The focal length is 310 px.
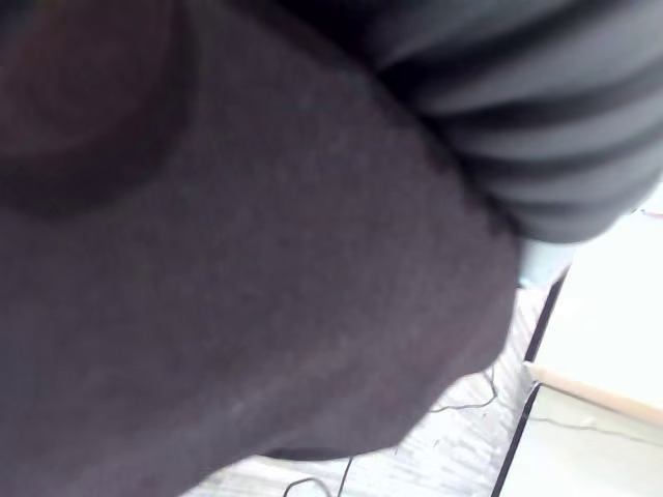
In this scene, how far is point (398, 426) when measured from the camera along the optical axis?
0.084 m

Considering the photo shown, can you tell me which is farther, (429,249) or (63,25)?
(429,249)

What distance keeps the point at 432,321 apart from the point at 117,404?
6.2 cm

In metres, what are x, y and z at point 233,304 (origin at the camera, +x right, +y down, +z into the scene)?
(-0.019, 0.008, 0.054)

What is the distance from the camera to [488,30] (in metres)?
0.046

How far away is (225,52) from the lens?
4.7 centimetres

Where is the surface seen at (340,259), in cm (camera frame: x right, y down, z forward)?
(0.0, 0.0, 6.0)

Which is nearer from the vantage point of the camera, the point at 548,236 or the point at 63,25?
the point at 63,25

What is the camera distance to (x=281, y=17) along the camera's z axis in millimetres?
55

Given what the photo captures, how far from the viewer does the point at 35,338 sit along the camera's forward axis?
0.143 ft

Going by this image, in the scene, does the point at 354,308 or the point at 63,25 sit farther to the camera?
the point at 354,308

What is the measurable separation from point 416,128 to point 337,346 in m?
0.046

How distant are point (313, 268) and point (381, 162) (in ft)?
0.080

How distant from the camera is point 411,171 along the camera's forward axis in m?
0.063

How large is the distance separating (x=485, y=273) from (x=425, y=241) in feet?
0.064

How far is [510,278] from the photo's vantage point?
78 mm

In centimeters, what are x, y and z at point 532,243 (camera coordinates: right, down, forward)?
(4.3, -0.3, 7.1)

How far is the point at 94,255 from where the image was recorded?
0.149 ft

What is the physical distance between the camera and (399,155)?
0.202 ft

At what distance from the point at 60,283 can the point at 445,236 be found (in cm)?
6.8
